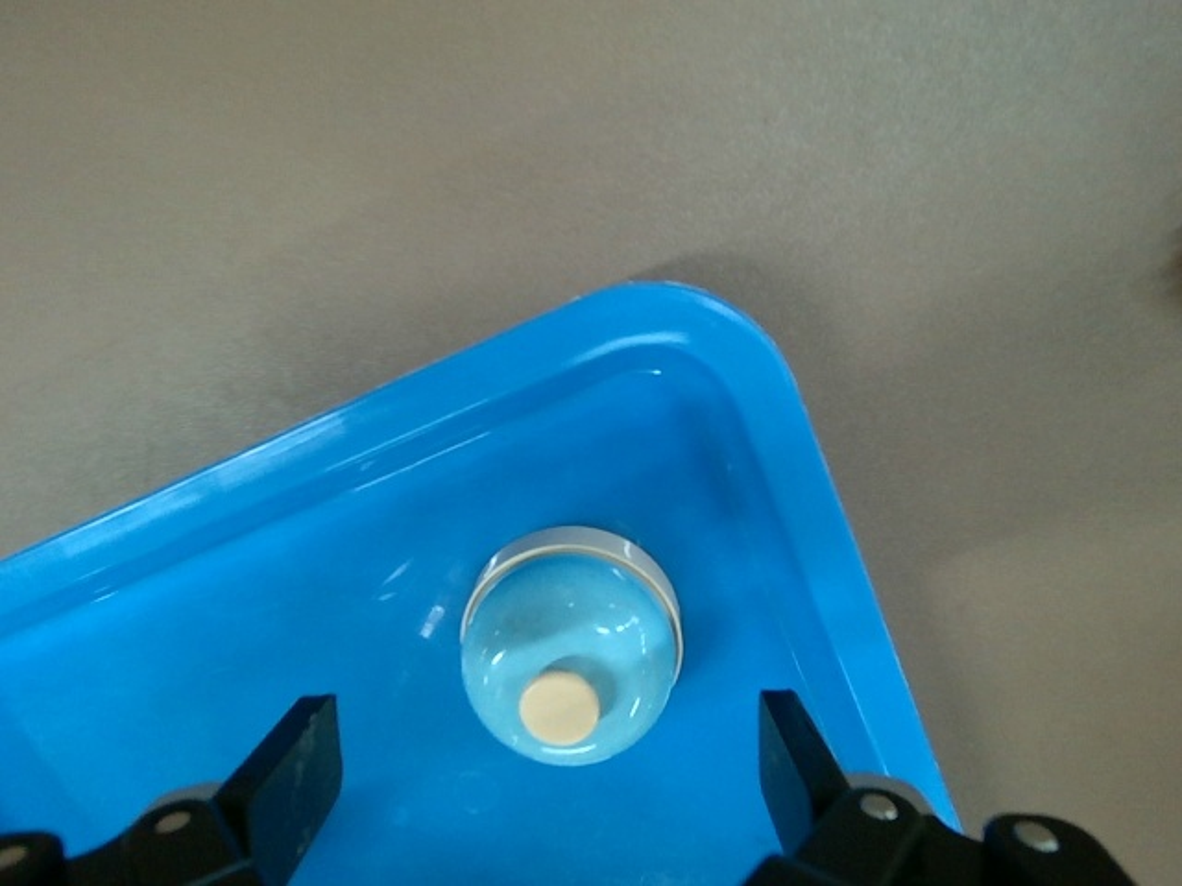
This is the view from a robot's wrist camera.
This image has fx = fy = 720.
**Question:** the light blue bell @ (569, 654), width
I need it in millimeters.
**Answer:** 59mm.

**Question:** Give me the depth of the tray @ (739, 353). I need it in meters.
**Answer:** 0.165m.

